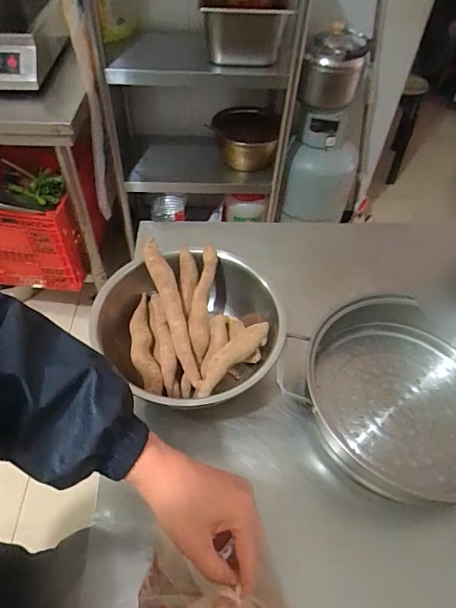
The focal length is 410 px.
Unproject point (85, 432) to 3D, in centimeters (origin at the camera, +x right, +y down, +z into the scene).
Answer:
(-9.9, 8.9, 28.5)

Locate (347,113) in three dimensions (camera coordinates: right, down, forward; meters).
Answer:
(0.382, -0.610, 1.323)

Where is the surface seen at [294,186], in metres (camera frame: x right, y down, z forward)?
(0.241, -0.428, 1.507)

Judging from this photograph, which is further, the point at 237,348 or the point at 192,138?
the point at 192,138

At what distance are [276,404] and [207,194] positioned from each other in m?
1.105

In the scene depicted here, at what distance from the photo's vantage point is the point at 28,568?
2.201 feet

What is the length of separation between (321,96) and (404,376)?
102.9 cm

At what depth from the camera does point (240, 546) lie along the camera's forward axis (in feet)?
1.051

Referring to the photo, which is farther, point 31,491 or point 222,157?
point 222,157

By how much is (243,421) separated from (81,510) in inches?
34.21

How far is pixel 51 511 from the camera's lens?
3.748ft

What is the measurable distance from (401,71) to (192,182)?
750 millimetres

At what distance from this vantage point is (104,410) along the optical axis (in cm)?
29.0

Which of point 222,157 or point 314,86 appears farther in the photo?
point 222,157

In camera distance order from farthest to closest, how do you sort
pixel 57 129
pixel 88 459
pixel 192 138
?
pixel 192 138
pixel 57 129
pixel 88 459

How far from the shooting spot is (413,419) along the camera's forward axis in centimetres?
54.3

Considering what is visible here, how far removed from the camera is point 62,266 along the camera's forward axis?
4.277 feet

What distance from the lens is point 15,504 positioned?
1.125 metres

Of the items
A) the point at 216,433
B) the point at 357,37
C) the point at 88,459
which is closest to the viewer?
the point at 88,459

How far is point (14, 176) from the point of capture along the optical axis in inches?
48.77

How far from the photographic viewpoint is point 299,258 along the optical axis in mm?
692

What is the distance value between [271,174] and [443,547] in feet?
3.787

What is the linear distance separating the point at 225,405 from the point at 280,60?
1.060 meters
